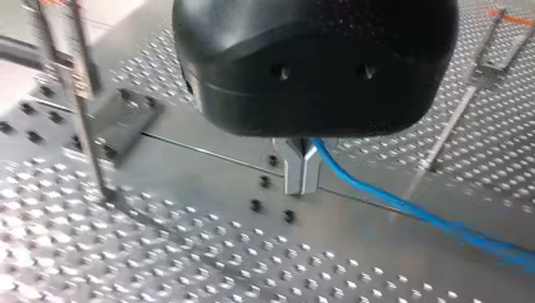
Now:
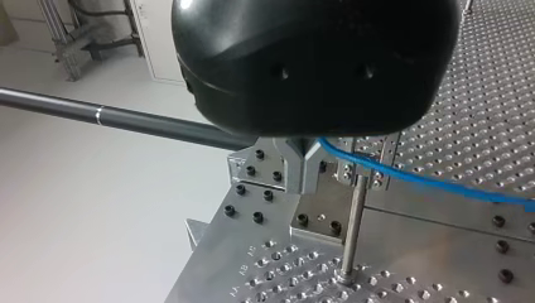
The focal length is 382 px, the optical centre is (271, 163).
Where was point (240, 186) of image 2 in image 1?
[27, 104]
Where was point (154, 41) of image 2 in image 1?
out of view
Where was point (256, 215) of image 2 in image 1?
[31, 133]
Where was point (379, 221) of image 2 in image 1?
[160, 150]
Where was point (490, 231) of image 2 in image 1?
[260, 167]
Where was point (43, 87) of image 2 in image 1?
out of view
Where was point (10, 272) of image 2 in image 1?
out of view
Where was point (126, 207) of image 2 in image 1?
out of view
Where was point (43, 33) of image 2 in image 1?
out of view
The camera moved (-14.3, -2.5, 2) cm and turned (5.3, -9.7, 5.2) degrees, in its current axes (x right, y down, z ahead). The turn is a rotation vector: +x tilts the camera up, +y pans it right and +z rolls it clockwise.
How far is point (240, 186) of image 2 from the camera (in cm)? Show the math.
Match in image 1: (27, 104)
Lens distortion: small
With the camera's turn undone = (27, 104) rotated by (-5.3, 9.7, -5.2) degrees = (109, 161)
Parallax in x = 109 - 240 = -131 px
Pixels from centre = 109 - 271 = -162 px
Depth = (focal length × move right - pixels from centre × move ahead) / parallax = (382 × (-14.3) - (-162) × 2) / (-131) = (-5462.6 - (-324)) / (-131) = -5138.6 / (-131) = 39.2 cm
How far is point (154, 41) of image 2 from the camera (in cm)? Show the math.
Match in image 1: out of view, so can't triangulate
Estimated depth ≈ 177.1 cm
